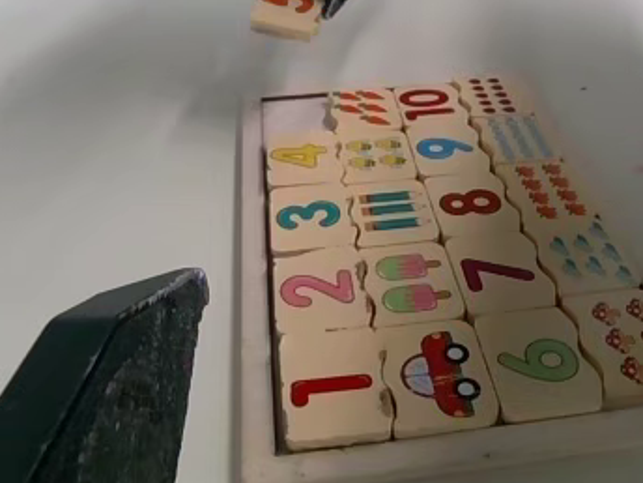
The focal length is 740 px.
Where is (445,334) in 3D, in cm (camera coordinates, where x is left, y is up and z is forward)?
(-3.5, -2.6, 20.6)

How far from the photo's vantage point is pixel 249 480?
0.18 meters

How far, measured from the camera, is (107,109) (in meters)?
0.32

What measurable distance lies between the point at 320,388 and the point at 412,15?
0.26 meters

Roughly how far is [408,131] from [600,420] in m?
0.15

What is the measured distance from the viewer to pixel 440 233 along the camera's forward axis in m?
0.24

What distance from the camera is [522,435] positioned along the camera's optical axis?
0.593 ft

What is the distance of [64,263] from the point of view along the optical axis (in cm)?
24.1

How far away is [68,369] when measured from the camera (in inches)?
2.72

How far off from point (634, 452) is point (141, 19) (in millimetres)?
326

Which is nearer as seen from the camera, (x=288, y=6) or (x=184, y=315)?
(x=184, y=315)

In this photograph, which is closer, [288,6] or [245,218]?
[245,218]

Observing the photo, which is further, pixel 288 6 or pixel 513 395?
pixel 288 6

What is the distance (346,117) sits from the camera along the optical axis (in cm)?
30.3

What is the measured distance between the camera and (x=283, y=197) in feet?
0.86

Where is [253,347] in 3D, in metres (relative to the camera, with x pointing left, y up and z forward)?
(0.019, -0.029, 0.209)

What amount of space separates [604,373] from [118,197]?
0.572 ft

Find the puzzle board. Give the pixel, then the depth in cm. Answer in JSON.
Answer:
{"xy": [442, 457], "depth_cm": 17.8}
